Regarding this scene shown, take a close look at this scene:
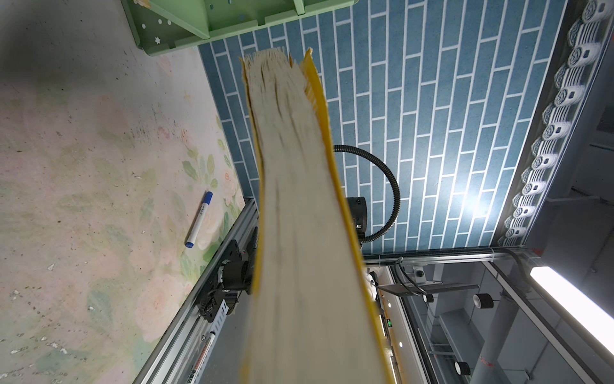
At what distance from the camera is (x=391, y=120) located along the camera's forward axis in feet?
2.006

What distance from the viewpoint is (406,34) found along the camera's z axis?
52.1cm

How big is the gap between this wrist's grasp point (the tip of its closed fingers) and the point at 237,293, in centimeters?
48.4

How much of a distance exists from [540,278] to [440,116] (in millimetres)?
543

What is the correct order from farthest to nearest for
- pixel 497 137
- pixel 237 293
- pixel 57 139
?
pixel 497 137
pixel 237 293
pixel 57 139

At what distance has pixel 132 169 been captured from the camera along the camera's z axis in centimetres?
32.6

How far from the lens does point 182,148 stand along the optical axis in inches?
17.27

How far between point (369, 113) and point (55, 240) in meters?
0.664

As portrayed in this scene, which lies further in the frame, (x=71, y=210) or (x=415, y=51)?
(x=415, y=51)

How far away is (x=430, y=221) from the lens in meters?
0.752

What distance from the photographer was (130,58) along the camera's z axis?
13.38 inches

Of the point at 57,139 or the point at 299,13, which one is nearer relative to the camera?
the point at 57,139

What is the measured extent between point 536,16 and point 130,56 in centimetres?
82.0

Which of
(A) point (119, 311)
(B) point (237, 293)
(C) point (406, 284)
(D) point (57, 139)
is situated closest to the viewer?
(D) point (57, 139)

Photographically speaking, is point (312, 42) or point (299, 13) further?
point (312, 42)

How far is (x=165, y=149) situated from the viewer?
39.3 cm

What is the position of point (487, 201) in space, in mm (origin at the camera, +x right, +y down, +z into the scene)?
(609, -25, 691)

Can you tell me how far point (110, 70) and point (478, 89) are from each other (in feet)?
2.547

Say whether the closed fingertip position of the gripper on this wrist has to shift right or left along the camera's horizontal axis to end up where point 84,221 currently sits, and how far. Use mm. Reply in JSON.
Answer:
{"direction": "left", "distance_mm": 256}

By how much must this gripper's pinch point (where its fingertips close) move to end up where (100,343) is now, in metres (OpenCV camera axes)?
(-0.241, 0.101, 0.167)

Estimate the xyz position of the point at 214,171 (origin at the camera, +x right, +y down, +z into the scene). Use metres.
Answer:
(-0.217, -0.092, 0.549)

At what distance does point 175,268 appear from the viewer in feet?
1.287

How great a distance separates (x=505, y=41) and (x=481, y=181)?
33.6 centimetres

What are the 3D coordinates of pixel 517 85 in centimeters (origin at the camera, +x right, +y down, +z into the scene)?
(54.7, -29.0, 53.8)

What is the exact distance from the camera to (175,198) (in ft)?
1.340

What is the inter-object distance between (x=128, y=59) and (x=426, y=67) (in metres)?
0.638

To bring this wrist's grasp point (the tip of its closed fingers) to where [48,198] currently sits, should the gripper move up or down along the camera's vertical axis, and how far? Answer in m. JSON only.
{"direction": "up", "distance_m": 0.064}
